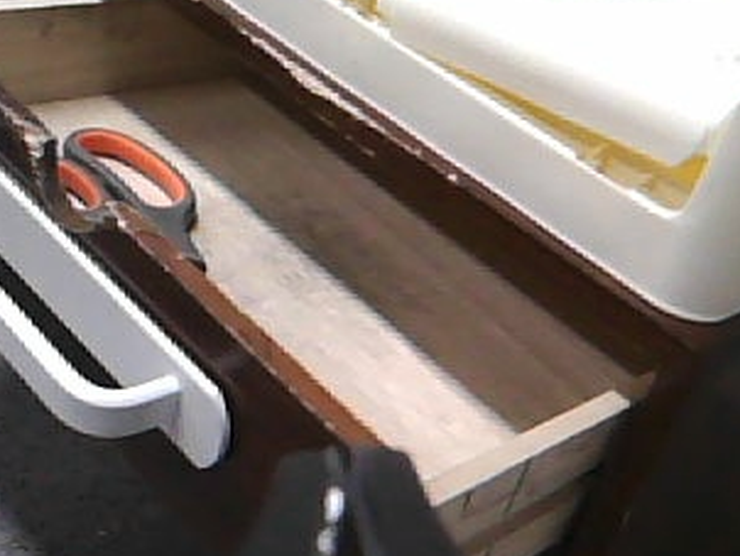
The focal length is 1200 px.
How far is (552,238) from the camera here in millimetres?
395

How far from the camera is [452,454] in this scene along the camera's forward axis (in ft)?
1.39

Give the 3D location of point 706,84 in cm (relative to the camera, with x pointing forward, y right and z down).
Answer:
(36.0, 10.1, -5.8)

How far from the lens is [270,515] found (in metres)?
0.10

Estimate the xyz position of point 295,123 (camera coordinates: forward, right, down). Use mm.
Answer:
(604, -38, -78)

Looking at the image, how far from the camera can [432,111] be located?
1.380 feet

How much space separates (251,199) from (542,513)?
213mm

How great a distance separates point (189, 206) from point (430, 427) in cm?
14.2

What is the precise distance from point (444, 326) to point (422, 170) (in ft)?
0.30

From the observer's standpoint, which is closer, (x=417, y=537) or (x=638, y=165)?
(x=417, y=537)

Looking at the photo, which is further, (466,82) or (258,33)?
(258,33)

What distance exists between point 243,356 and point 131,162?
0.696 ft

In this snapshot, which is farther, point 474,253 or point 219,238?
point 219,238

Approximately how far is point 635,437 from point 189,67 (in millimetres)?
320

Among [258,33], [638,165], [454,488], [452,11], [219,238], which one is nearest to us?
[454,488]

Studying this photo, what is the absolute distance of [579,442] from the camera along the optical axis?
37.3 cm

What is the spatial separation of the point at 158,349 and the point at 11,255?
0.08 m

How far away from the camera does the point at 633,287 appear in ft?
1.25

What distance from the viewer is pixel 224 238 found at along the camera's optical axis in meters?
0.50

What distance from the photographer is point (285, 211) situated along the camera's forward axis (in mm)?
534

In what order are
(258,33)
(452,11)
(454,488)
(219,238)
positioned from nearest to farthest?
(454,488) < (452,11) < (258,33) < (219,238)

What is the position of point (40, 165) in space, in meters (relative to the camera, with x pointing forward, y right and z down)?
(0.395, -0.109, -0.037)

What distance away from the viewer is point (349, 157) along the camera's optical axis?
45.0 cm
